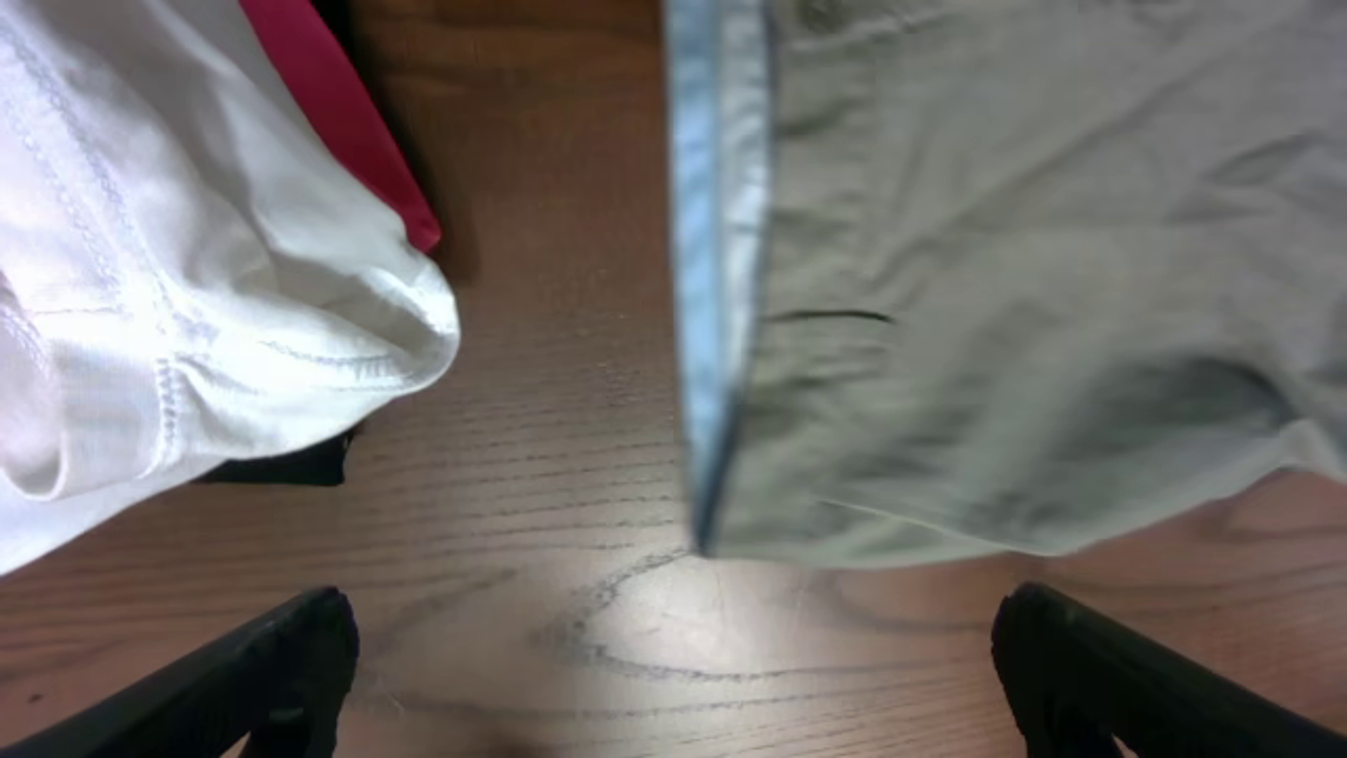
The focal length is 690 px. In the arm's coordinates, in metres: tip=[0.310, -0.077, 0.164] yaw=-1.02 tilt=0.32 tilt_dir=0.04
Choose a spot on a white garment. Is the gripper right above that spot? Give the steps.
White garment: at (226, 306)
Where the gripper would land: (601, 386)
Error right in the image ≈ -0.086 m
Error up in the image ≈ 0.039 m
Image right, in the arm's axes = (cos(yaw), sin(yaw)) = (cos(-1.02), sin(-1.02)) = (0.523, -0.852)
Image up, in the arm's axes = (-sin(yaw), cos(yaw)) = (0.852, 0.523)
Move = error right × image right + error up × image up = -0.086 × (0.523, -0.852) + 0.039 × (0.852, 0.523) = (-0.012, 0.094) m
New position = tip + move = (0.310, -0.077) + (-0.012, 0.094) = (0.298, 0.017) m
Distance to move = √((-0.012)² + 0.094²) = 0.095 m
Lined up (within 0.02 m)? 0.095 ≥ 0.02, so no
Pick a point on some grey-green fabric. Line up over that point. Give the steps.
Grey-green fabric: at (1049, 348)
Where the gripper would land: (601, 386)
Error right in the image ≈ 0.190 m
Error up in the image ≈ 0.013 m
Image right, in the arm's axes = (cos(yaw), sin(yaw)) = (cos(-1.02), sin(-1.02)) = (0.523, -0.852)
Image up, in the arm's axes = (-sin(yaw), cos(yaw)) = (0.852, 0.523)
Move = error right × image right + error up × image up = 0.190 × (0.523, -0.852) + 0.013 × (0.852, 0.523) = (0.110, -0.155) m
New position = tip + move = (0.310, -0.077) + (0.110, -0.155) = (0.420, -0.232) m
Distance to move = √(0.110² + (-0.155)²) = 0.190 m
Lined up already (within 0.02 m)? 0.190 ≥ 0.02, so no
